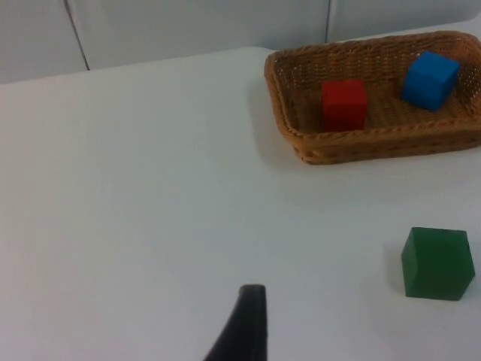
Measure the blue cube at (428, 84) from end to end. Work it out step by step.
Physical size ≈ 7.0 cm
Opposite edges: (421, 107), (439, 55)
Size in the image = √((439 − 421)² + (107 − 55)²) = 55 px
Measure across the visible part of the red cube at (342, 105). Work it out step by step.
Physical size ≈ 5.2 cm
Opposite edges: (323, 106), (367, 104)
Size in the image = √((367 − 323)² + (106 − 104)²) = 44 px
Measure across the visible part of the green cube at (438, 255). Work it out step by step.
Physical size ≈ 6.6 cm
Opposite edges: (435, 299), (440, 229)
Size in the image = √((440 − 435)² + (299 − 229)²) = 70 px
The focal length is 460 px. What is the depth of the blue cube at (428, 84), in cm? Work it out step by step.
Distance from the camera = focal length × physical size / size in the image = 460 × 7.0 / 55 = 58.5 cm
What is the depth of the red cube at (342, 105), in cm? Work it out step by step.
Distance from the camera = focal length × physical size / size in the image = 460 × 5.2 / 44 = 54.4 cm
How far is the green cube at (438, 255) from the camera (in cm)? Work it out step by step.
Distance from the camera = focal length × physical size / size in the image = 460 × 6.6 / 70 = 43.4 cm
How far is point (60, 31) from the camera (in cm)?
67.8
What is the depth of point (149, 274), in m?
0.474
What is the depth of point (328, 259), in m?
0.478
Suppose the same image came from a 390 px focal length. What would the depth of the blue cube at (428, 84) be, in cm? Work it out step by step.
Distance from the camera = focal length × physical size / size in the image = 390 × 7.0 / 55 = 49.6 cm
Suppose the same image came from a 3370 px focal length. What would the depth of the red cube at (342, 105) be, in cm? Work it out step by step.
Distance from the camera = focal length × physical size / size in the image = 3370 × 5.2 / 44 = 398.3 cm
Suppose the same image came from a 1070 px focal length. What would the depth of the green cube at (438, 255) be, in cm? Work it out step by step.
Distance from the camera = focal length × physical size / size in the image = 1070 × 6.6 / 70 = 100.9 cm
